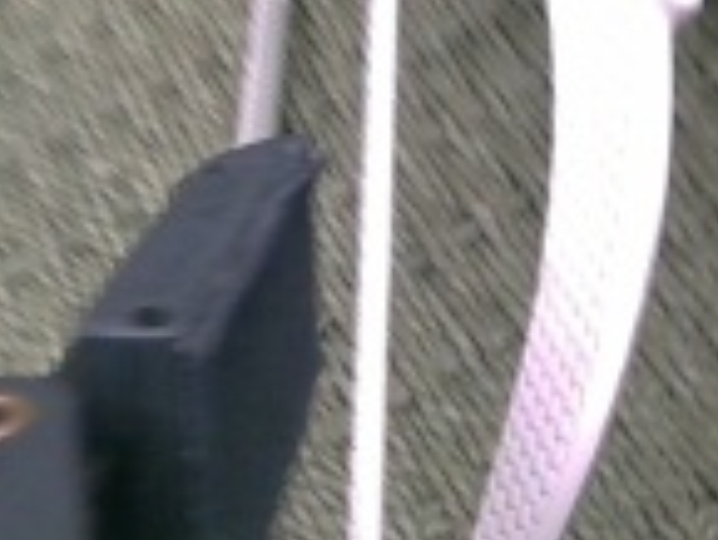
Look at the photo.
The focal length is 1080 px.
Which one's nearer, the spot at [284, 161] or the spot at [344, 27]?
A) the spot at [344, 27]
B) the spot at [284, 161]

B

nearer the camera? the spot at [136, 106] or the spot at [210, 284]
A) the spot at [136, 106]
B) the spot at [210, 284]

B

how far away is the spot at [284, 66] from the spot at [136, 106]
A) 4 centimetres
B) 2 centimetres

A

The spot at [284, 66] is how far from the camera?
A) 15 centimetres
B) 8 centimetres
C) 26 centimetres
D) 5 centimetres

C

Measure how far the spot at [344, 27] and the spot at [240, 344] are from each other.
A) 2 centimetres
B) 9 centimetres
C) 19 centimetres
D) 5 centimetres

C

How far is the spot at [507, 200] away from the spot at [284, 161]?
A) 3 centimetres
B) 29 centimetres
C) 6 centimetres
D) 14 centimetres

D

